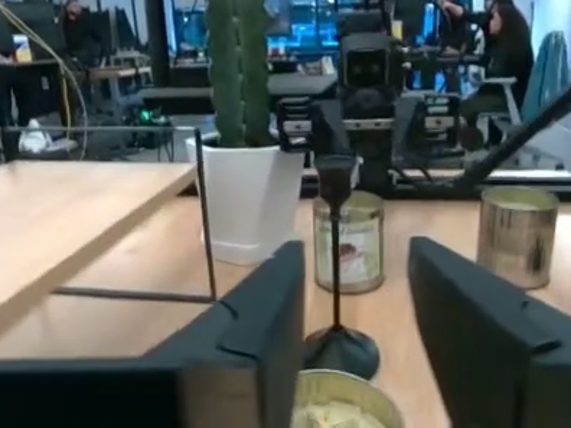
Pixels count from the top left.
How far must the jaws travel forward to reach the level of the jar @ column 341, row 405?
Close to 3.5 inches.

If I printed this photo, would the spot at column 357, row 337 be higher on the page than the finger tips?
No.

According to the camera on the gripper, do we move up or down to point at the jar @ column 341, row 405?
Head down to aim at the jar @ column 341, row 405.

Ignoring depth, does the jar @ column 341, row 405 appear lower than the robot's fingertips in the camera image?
Yes.

